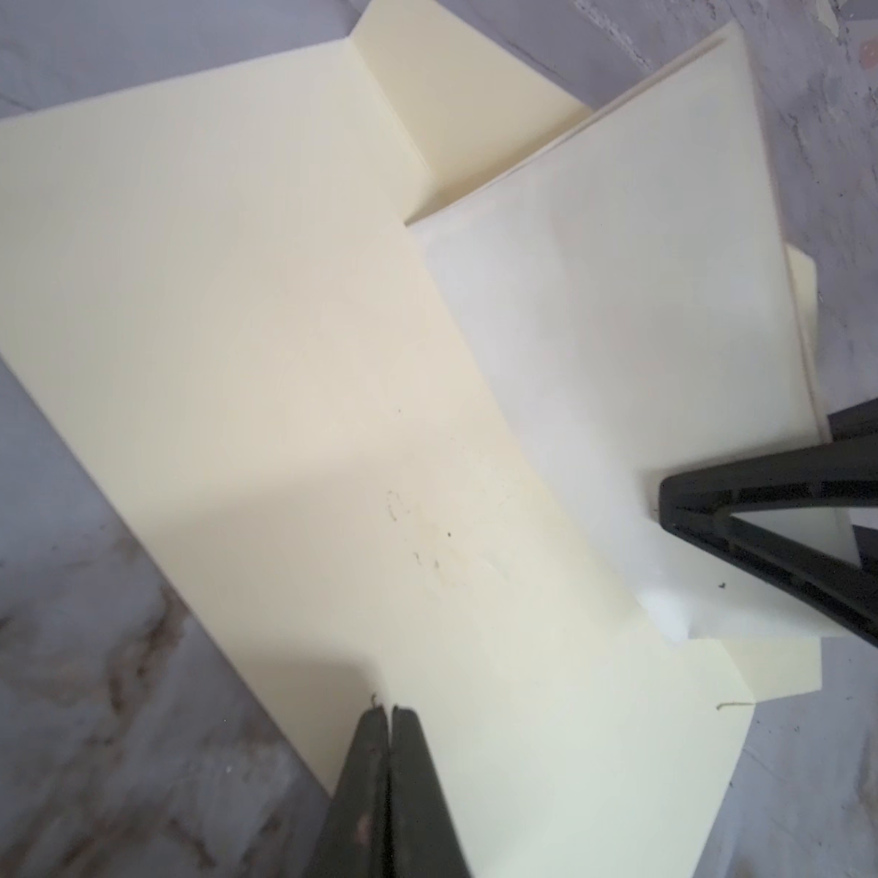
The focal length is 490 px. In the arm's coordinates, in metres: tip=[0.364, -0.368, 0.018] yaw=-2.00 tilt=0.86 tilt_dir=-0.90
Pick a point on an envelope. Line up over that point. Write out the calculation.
Envelope: pixel (194, 364)
Spot straight below the gripper: (375, 740)
Offset right in the picture: about -0.041 m
Offset up in the picture: about 0.067 m
Picture right, in the arm's axes = (cos(yaw), sin(yaw)) = (cos(-2.00), sin(-2.00)) = (-0.416, -0.909)
Picture up, in the arm's axes = (-sin(yaw), cos(yaw)) = (0.909, -0.416)
Move = offset right * picture right + offset up * picture up = -0.041 * (-0.416, -0.909) + 0.067 * (0.909, -0.416) = (0.078, 0.009) m
Goal = tip + move = (0.364, -0.368) + (0.078, 0.009) = (0.442, -0.359) m
Distance to move = sqrt(0.078^2 + 0.009^2) = 0.079 m
Lined up before moving (within 0.02 m)? 0.079 >= 0.02, so no
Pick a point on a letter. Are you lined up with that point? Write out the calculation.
Letter: pixel (612, 342)
Spot straight below the gripper: (375, 740)
Offset right in the picture: about 0.046 m
Offset up in the picture: about 0.079 m
Picture right, in the arm's axes = (cos(yaw), sin(yaw)) = (cos(-2.00), sin(-2.00)) = (-0.416, -0.909)
Picture up, in the arm's axes = (-sin(yaw), cos(yaw)) = (0.909, -0.416)
Move = offset right * picture right + offset up * picture up = 0.046 * (-0.416, -0.909) + 0.079 * (0.909, -0.416) = (0.053, -0.075) m
Goal = tip + move = (0.364, -0.368) + (0.053, -0.075) = (0.417, -0.443) m
Distance to move = sqrt(0.053^2 + (-0.075)^2) = 0.092 m
Lined up (within 0.02 m)? 0.092 >= 0.02, so no
